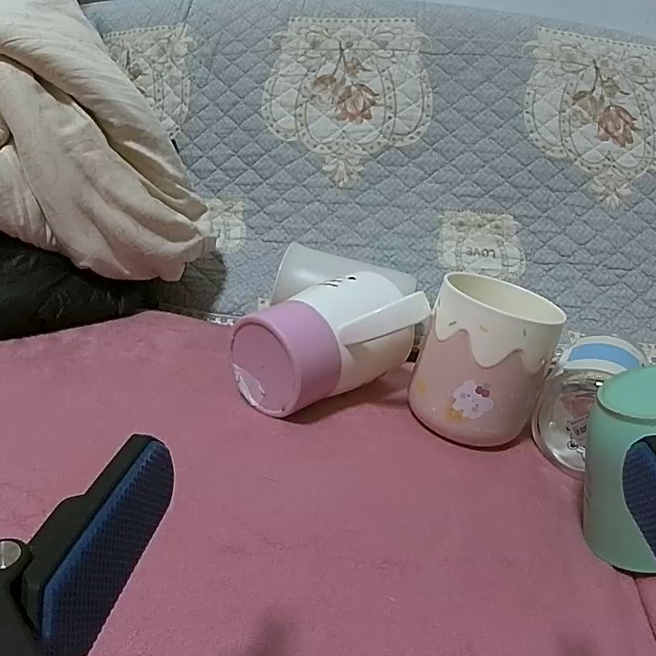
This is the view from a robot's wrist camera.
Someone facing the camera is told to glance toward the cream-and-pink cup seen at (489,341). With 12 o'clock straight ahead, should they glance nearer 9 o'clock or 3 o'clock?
9 o'clock
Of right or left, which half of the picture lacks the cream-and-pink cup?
left
